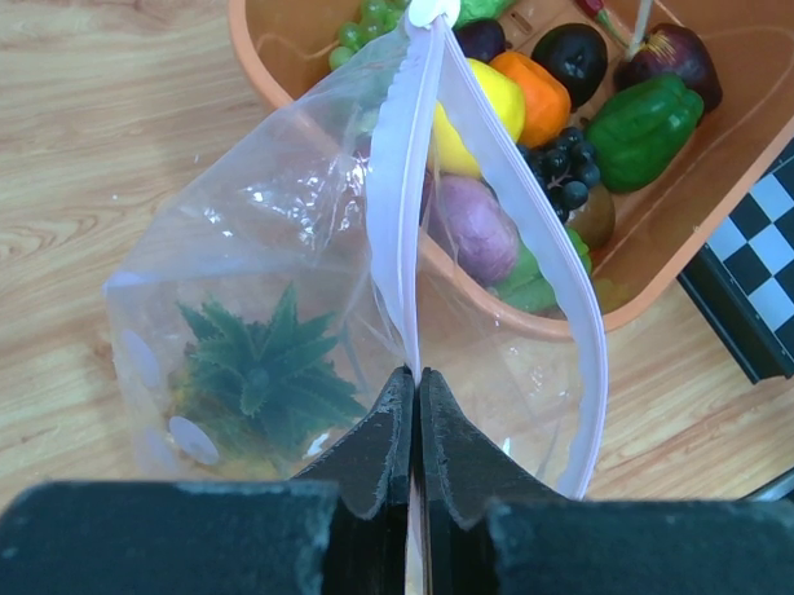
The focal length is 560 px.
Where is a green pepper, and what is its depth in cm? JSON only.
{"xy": [643, 126], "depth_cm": 41.0}
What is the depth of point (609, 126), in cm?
42.4
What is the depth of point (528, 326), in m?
0.27
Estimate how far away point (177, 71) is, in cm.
43.4
